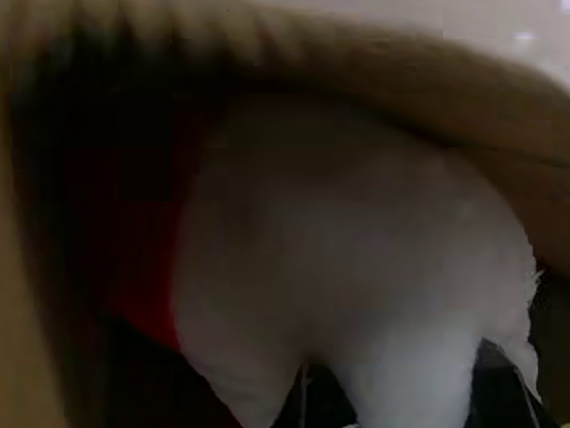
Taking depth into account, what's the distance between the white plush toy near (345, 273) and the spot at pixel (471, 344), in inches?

That's roughly 0.7 in.

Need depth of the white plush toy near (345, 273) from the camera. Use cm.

Close to 8.2 cm.

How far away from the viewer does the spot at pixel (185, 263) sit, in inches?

Around 3.9 in.

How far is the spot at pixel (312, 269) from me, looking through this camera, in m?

It's about 0.085 m away.

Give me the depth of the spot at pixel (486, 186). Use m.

Maybe 0.089 m.

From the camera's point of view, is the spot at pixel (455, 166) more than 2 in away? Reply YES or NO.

YES

